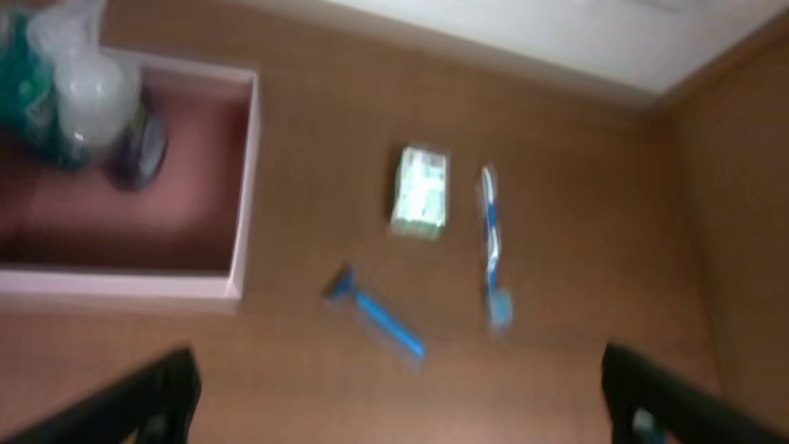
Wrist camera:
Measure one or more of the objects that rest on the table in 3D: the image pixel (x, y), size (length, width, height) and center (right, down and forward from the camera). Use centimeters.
- blue toothbrush: [374, 311], [11.5, 2.9, 1.6], [-1.5, 10.0, 40.7] cm
- small green white box: [421, 200], [9.5, 6.0, 2.9], [2.7, -3.2, 46.1] cm
- blue toothbrush: [498, 301], [19.4, 2.4, 1.6], [11.6, 2.6, 47.6] cm

